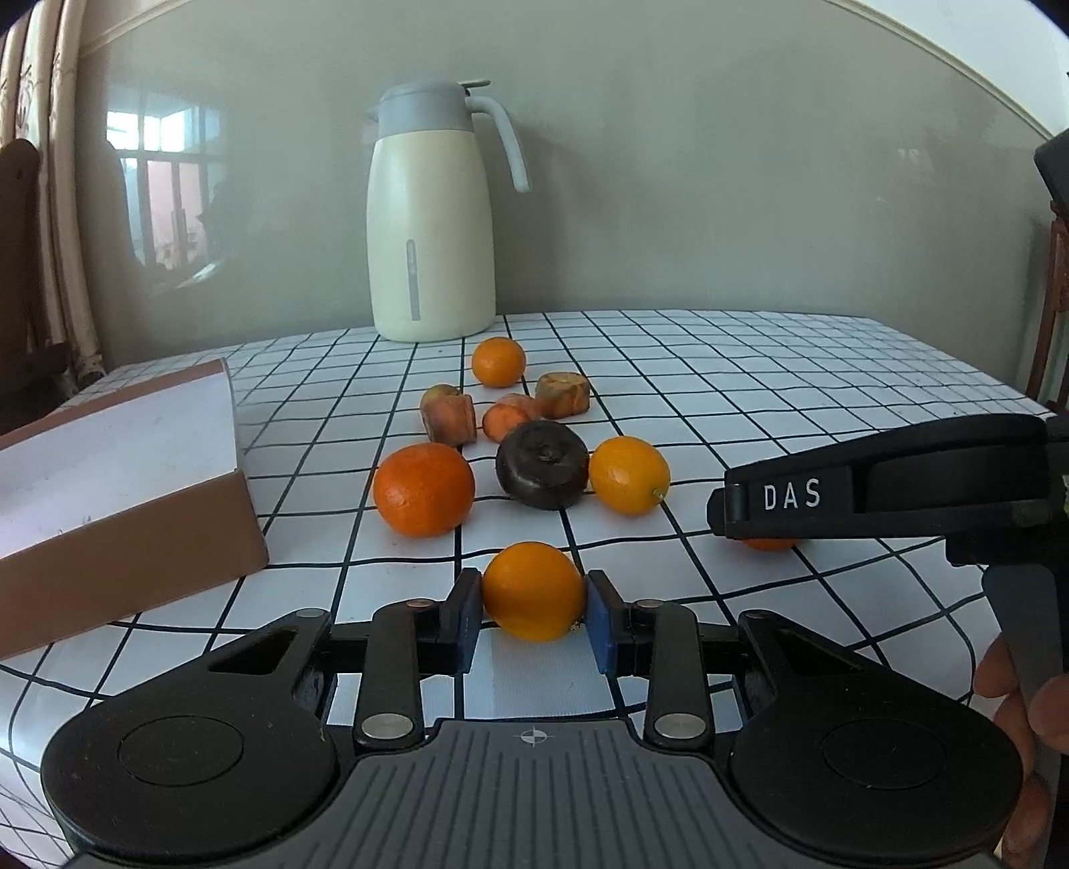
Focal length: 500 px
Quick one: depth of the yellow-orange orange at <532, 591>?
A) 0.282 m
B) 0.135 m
B)
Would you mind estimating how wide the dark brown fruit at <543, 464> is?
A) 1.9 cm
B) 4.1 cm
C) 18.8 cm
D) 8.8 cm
B)
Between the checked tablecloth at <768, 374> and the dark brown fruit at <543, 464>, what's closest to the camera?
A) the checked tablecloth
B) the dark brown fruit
B)
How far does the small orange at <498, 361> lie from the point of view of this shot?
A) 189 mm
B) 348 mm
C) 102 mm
B)
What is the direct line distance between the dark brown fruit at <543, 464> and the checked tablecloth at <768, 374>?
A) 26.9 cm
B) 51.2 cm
A)
